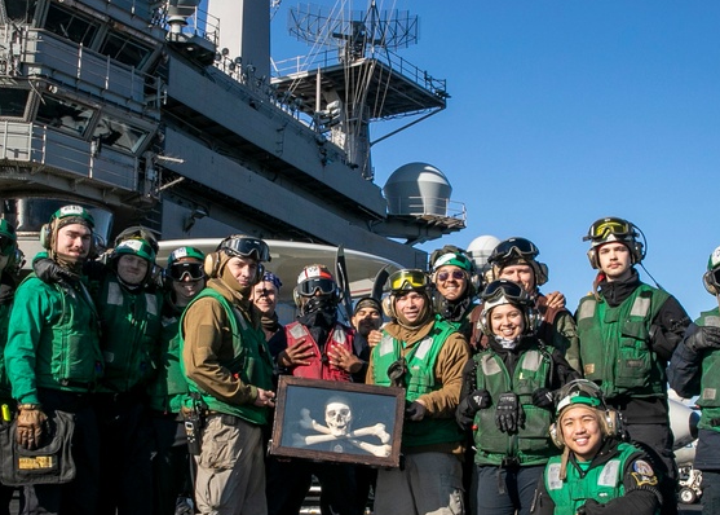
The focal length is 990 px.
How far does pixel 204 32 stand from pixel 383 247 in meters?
14.8

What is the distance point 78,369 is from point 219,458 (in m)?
1.03

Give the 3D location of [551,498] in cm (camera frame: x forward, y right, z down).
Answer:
(570, 109, 137)

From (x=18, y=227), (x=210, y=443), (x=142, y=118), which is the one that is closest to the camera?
(x=210, y=443)

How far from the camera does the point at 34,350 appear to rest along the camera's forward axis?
584 cm

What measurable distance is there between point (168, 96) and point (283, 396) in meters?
29.5

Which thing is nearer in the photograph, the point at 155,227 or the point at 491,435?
the point at 491,435

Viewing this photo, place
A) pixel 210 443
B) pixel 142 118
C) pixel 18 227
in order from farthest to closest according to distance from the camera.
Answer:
pixel 142 118
pixel 18 227
pixel 210 443

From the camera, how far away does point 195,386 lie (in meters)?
5.96

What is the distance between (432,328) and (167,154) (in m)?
27.6

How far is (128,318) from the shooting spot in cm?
657

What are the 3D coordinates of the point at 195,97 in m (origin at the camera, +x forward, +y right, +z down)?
(35.62, -5.97, -5.81)

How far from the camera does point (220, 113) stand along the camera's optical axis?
37.2m

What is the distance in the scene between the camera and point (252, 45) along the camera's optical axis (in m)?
43.6

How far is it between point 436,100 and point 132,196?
949 inches

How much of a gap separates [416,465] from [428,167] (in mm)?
45305

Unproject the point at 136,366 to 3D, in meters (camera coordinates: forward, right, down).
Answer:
(6.53, -1.48, 0.72)

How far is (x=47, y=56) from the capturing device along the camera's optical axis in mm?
27580

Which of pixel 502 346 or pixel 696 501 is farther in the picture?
pixel 696 501

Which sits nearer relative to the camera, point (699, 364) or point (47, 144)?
point (699, 364)

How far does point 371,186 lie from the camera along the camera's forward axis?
1908 inches

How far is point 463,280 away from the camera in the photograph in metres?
7.15

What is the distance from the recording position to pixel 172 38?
115 ft
